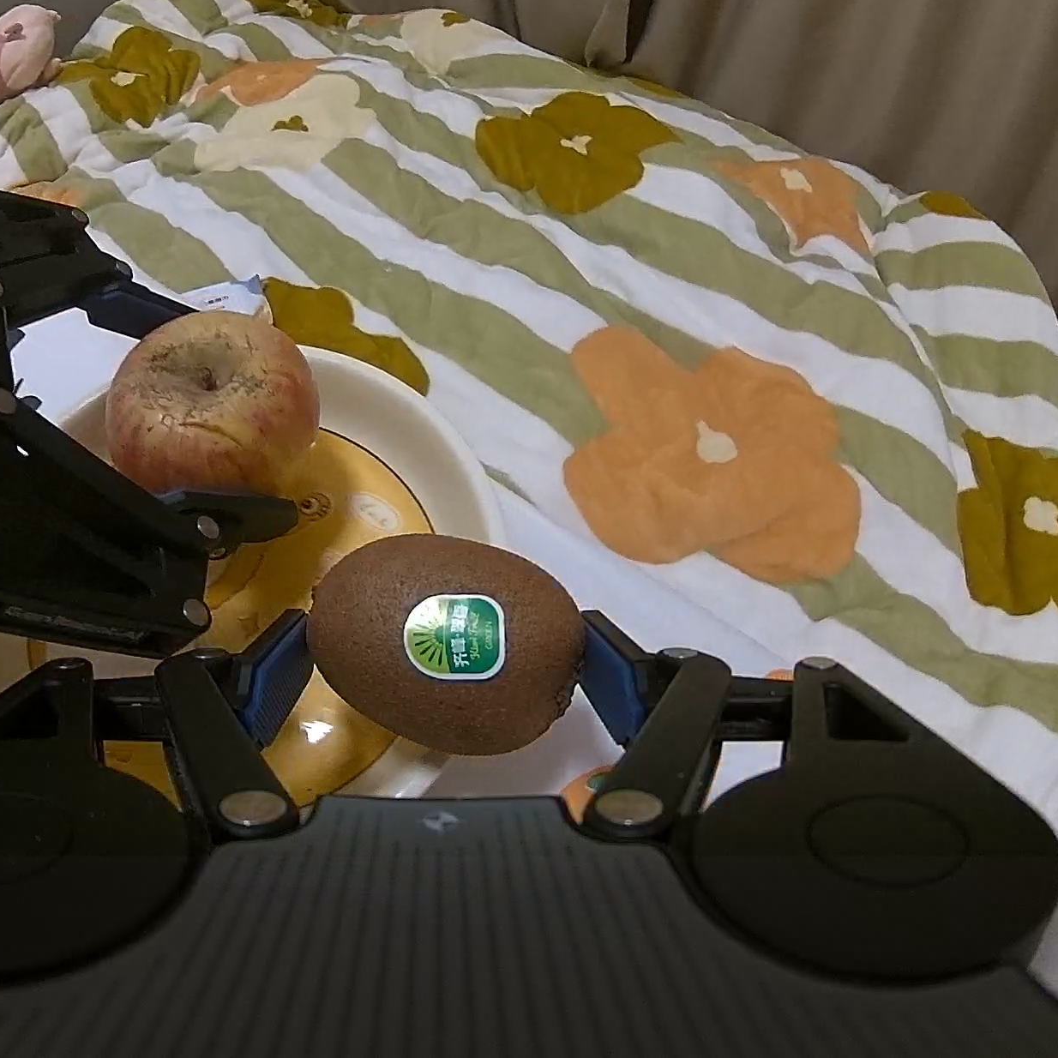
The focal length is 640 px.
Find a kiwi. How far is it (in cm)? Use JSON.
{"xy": [445, 638], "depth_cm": 11.5}
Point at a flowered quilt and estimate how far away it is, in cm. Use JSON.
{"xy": [788, 382], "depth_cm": 50.5}
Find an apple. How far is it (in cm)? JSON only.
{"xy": [212, 401], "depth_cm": 17.6}
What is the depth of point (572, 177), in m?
0.683
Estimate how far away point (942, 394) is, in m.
0.489
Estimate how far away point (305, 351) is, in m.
0.247
